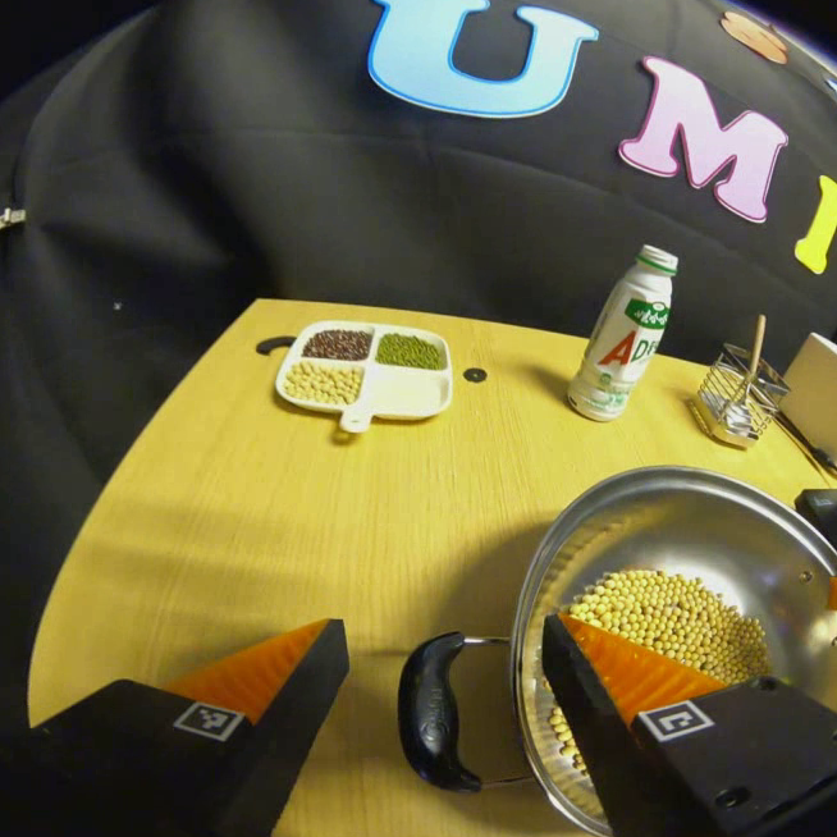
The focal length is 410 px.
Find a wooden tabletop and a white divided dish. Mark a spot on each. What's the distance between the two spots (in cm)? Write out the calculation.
Wooden tabletop: pixel (287, 508), depth ≈ 24.9 cm
White divided dish: pixel (366, 370), depth ≈ 36.1 cm
Gap in the image plane ≈ 12.6 cm
Depth gap = 36.1 - 24.9 = 11.2 cm
Total distance = √(gap in the image plane² + depth gap²) = √(12.6² + 11.2²) = 16.9 cm
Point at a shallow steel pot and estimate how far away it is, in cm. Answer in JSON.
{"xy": [694, 611], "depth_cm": 22.7}
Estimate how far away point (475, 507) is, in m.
0.281
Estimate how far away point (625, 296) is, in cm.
32.5
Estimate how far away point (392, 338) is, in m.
0.420
